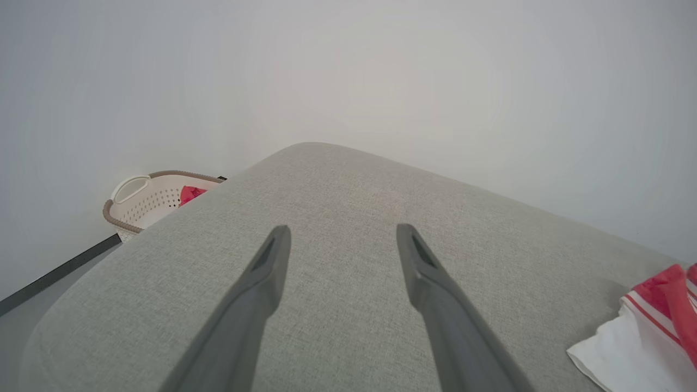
How far is point (227, 77) from me, looking through this camera? A rough figure will do. Use a full sentence.

Measured from the camera, point (227, 77) is 76 cm away.

Which is the more distant of point (570, 344) and point (453, 112)? Use a full sentence.

Between point (570, 344) and point (453, 112), the object deeper in the scene is point (453, 112).

depth of point (86, 46)
A rough figure will do. Use a full sentence.

Point (86, 46) is at a depth of 48 cm.

the depth at point (223, 29)? A rough figure will do. Use a full sentence.

The estimated depth of point (223, 29) from the camera is 70 cm.

does point (446, 74) sit further than 20 cm away from the lens

yes

If I'm looking through this camera, how far away is point (80, 139)? A rough figure will do. Use a full sentence.

From where the picture was taken, point (80, 139) is about 52 cm away.

Estimate the distance that separates point (223, 29) and point (446, 74). A rough figure will do. Use a full sentence.

Measured in 3D, the distance from point (223, 29) to point (446, 74) is 59 cm.

